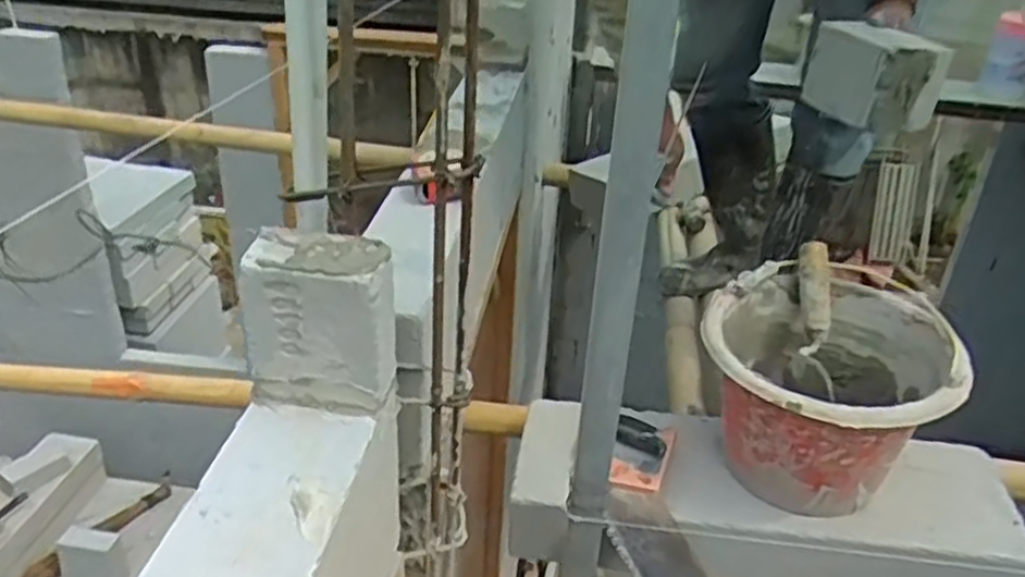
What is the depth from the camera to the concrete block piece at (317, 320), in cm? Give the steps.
Edges: (317, 232), (317, 408)
Actual size across the view ≈ 13.1 cm
Apparent size = 408 - 232 = 176 px
Focal length ≈ 820 px
Depth = focal length · actual size / apparent size = 820 · 13.1 / 176 = 61.0 cm
